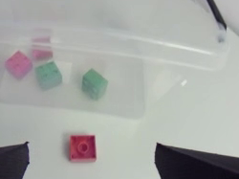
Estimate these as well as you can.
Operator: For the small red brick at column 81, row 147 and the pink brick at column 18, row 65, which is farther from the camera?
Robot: the small red brick
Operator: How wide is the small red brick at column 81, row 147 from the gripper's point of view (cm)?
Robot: about 3.4 cm
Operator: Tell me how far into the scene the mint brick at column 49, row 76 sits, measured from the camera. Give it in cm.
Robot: about 22.8 cm
